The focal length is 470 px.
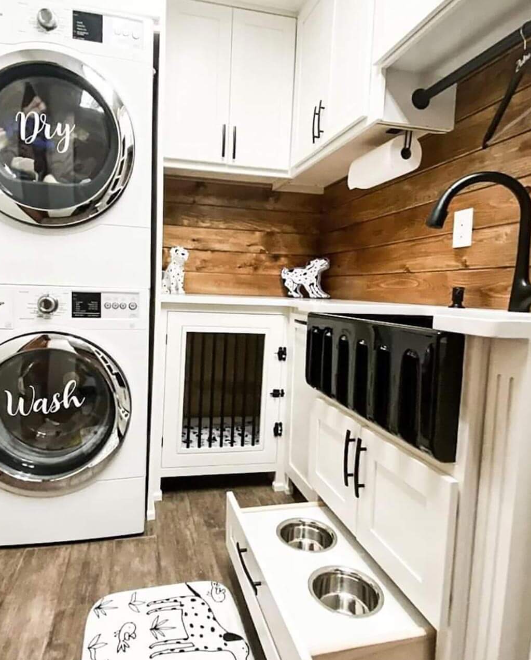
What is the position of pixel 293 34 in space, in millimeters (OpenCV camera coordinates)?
(125, -1420, 2292)

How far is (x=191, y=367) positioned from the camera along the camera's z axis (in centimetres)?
212

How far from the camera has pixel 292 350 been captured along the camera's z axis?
6.96 ft

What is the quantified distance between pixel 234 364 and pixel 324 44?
1.42 m

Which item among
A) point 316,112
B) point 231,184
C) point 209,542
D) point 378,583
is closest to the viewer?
point 378,583

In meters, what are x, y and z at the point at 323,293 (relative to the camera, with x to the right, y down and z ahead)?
(0.31, -0.20, 2.60)

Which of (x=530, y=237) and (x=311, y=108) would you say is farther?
(x=311, y=108)

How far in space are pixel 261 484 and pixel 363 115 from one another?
1.65m

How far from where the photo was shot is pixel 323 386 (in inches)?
58.1

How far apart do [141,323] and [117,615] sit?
925mm

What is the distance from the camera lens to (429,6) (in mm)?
1294

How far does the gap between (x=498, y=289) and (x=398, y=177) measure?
714 millimetres

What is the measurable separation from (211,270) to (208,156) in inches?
23.1

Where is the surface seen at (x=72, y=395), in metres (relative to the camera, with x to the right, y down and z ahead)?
(-0.69, 0.24, 1.61)

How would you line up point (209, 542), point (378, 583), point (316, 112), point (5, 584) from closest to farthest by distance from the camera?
point (378, 583), point (5, 584), point (209, 542), point (316, 112)

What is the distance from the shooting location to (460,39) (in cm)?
144

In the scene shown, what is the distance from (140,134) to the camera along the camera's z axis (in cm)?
162

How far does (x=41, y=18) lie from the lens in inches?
57.8

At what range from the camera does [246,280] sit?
8.49 feet

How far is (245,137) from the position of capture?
7.45 ft

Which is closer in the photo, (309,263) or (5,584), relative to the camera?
(5,584)

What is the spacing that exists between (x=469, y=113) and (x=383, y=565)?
1.43 metres

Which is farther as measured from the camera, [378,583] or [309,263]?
[309,263]
